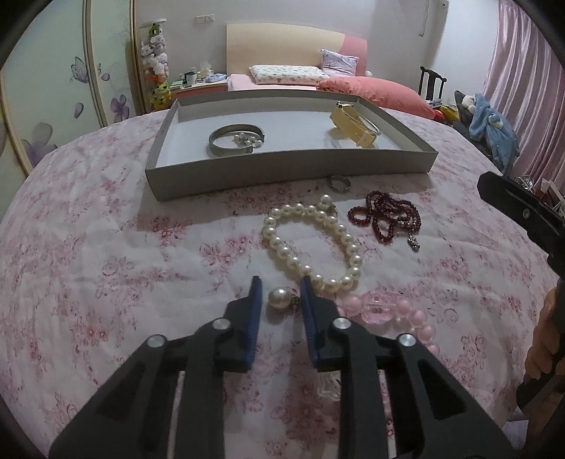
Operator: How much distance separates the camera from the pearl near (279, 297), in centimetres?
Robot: That's 12 centimetres.
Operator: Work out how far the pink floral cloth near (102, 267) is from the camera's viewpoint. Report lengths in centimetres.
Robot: It's roughly 12 centimetres from the lens.
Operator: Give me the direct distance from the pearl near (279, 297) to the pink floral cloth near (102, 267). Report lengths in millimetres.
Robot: Straight line: 135 millimetres.
